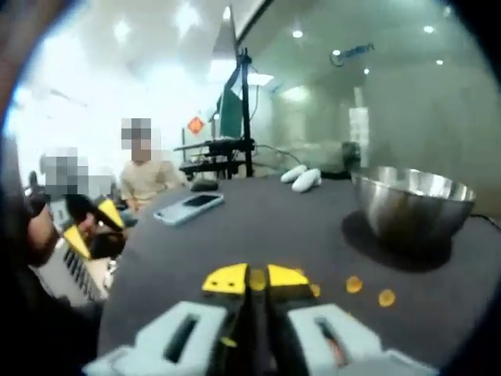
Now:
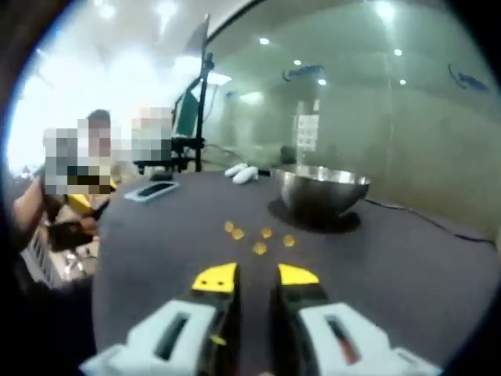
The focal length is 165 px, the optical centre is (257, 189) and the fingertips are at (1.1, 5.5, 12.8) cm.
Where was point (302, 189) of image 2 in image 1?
[399, 208]
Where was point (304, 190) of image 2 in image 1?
[402, 209]
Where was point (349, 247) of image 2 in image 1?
[455, 286]
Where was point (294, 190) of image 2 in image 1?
[387, 209]
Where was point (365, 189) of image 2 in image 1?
[471, 206]
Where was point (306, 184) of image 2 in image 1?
[405, 200]
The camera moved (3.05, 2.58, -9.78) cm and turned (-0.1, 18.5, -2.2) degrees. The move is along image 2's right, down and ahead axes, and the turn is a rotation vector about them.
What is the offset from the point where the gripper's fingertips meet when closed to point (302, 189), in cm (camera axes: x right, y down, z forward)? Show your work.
In image 1: (399, 208)
Lens distortion: too large to triangulate
Estimated depth ≈ 24.0 cm
Right of the camera ≈ 6.7 cm
Down from the camera ≈ 0.0 cm
From the fingertips = (right, down, depth) − fingertips = (6.7, 0.0, 24.0) − (1.1, 5.5, 12.8) = (5.6, -5.5, 11.2) cm
Would closing now pinch that exact spot? no
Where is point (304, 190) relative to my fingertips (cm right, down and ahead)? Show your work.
In image 1: (402, 209)
Lens distortion: too large to triangulate
Estimated depth ≈ 23.8 cm
Right of the camera ≈ 7.0 cm
Down from the camera ≈ 0.1 cm
From the fingertips = (right, down, depth) − fingertips = (7.0, 0.1, 23.8) − (1.1, 5.5, 12.8) = (5.9, -5.4, 11.0) cm
Would closing now pinch that exact spot? no
